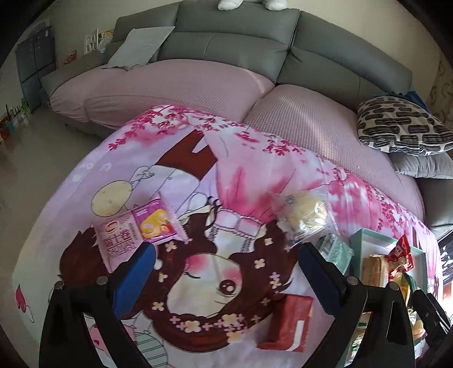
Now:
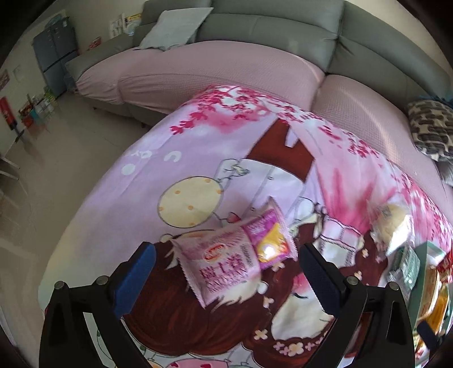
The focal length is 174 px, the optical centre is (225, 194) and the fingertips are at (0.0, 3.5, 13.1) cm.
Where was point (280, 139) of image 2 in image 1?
[189, 147]
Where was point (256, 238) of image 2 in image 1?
[140, 218]
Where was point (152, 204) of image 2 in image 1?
[88, 202]
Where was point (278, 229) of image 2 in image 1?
[161, 214]
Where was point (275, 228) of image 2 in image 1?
[157, 212]
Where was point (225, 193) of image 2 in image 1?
[133, 191]
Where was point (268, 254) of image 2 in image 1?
[150, 231]
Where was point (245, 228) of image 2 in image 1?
[133, 211]
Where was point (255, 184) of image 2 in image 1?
[157, 183]
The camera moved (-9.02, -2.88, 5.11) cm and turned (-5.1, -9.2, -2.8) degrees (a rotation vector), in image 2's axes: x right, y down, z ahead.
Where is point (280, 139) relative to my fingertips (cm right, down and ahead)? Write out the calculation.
In image 1: (189, 147)
Lens distortion: too large to triangulate
Depth ≈ 23.3 cm
Right of the camera ≈ 7.9 cm
Down from the camera ≈ -8.0 cm
From the fingertips = (right, down, depth) - fingertips = (7.9, -8.0, 23.3) - (0.0, 3.5, 13.1) = (7.9, -11.5, 10.2) cm
Between the fingers? no
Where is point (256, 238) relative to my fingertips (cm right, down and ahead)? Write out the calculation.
In image 1: (140, 218)
Lens distortion: too large to triangulate
Depth ≈ 13.6 cm
Right of the camera = (x - centre x) · depth / focal length = (256 - 225) · 13.6 / 174 = 2.4 cm
Down from the camera = (y - centre y) · depth / focal length = (238 - 194) · 13.6 / 174 = 3.4 cm
From the fingertips = (right, down, depth) - fingertips = (2.4, 3.4, 13.6) - (0.0, 3.5, 13.1) = (2.4, -0.1, 0.5) cm
Between the fingers? maybe
